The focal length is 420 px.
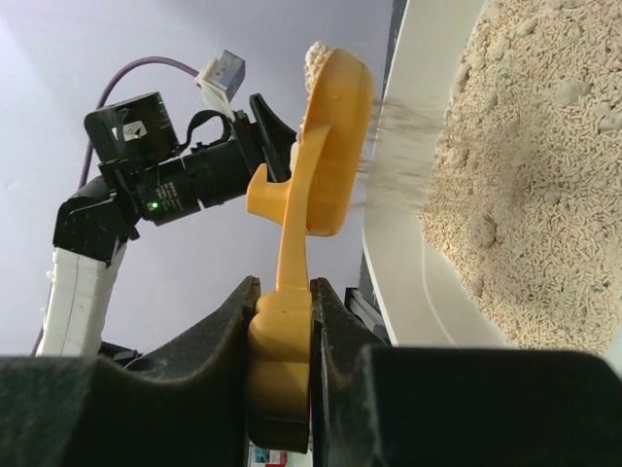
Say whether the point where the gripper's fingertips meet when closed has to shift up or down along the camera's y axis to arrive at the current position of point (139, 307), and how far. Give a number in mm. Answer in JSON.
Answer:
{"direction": "down", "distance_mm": 126}

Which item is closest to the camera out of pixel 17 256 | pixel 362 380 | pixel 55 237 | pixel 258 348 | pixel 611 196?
pixel 362 380

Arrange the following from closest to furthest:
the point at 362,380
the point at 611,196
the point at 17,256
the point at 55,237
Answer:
the point at 362,380
the point at 611,196
the point at 55,237
the point at 17,256

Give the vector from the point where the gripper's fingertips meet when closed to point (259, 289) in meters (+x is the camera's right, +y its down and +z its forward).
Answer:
(-0.008, -0.001, -0.009)

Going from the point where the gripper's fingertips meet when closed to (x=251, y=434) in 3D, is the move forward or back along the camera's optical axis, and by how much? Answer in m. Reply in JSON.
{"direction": "back", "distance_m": 0.048}

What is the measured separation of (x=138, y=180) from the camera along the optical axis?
1.278ft

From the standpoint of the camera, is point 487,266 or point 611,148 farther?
point 487,266

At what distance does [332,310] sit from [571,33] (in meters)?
0.265

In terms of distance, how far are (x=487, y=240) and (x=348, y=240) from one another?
521 millimetres

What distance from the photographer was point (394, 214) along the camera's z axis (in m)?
0.451

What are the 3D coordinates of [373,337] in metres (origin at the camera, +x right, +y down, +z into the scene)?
(0.013, 0.021, 0.087)

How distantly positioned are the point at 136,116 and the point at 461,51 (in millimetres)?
304

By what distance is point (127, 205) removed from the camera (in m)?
0.397

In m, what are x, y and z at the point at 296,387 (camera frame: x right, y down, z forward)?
(-0.003, 0.037, 0.100)

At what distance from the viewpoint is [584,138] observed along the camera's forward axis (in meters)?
0.242

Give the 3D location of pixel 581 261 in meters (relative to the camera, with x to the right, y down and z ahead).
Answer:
(0.151, 0.016, 0.235)

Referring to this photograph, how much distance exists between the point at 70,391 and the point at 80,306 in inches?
18.64

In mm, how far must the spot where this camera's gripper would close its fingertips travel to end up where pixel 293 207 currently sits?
34

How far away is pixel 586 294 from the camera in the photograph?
230 millimetres

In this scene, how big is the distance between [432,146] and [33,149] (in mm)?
728

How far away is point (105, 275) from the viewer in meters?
0.431

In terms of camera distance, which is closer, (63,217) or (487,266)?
(487,266)

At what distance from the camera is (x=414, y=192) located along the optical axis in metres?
0.450

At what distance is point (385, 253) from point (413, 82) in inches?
6.75

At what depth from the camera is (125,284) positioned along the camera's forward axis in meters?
0.807

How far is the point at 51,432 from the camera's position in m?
0.033

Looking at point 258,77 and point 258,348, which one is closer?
point 258,348
